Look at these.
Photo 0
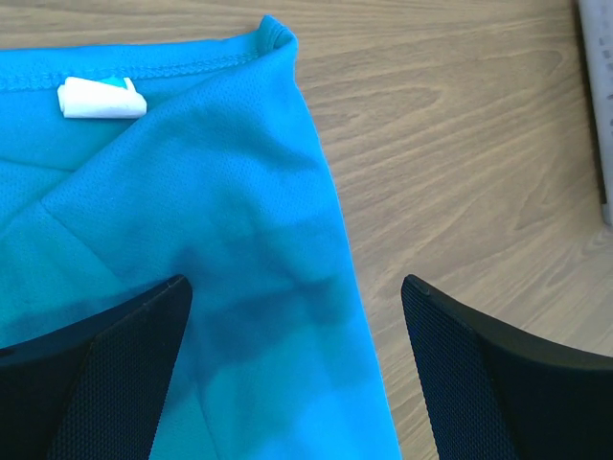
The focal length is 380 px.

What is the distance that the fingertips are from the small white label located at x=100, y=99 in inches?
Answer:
3.7in
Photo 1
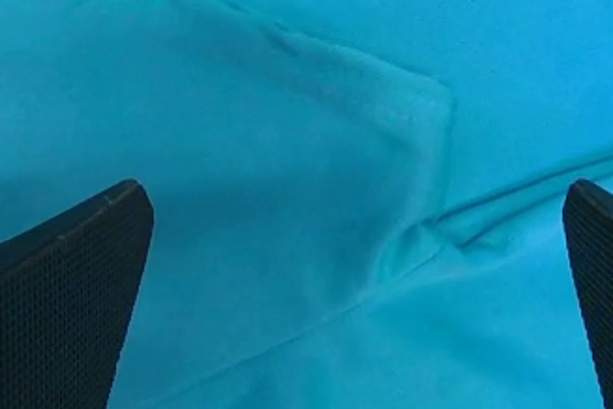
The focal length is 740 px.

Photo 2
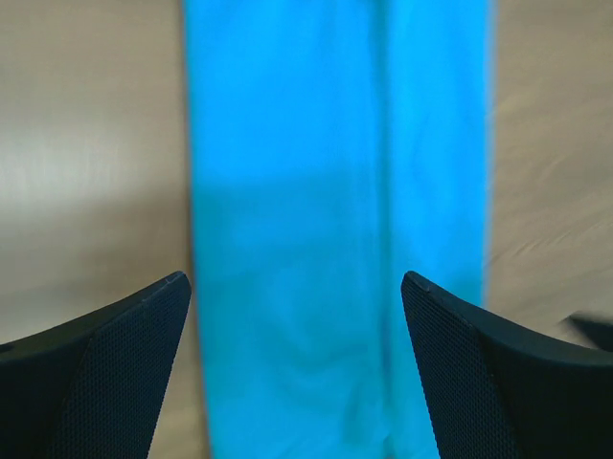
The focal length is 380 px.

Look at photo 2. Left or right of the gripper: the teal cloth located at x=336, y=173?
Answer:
Right
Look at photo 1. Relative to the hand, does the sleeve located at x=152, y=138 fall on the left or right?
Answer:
Left
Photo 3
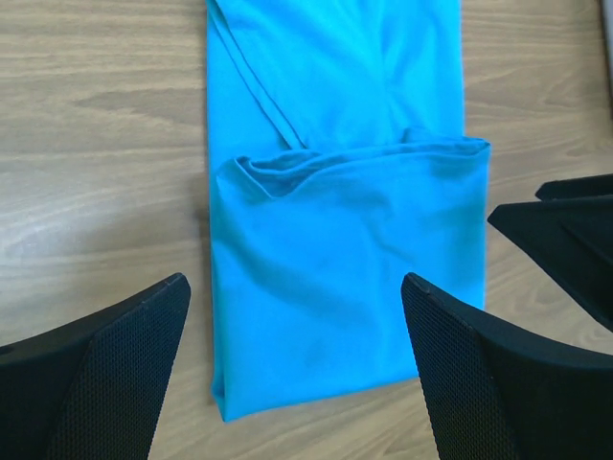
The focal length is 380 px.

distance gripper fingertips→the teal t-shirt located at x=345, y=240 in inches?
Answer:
4.9in
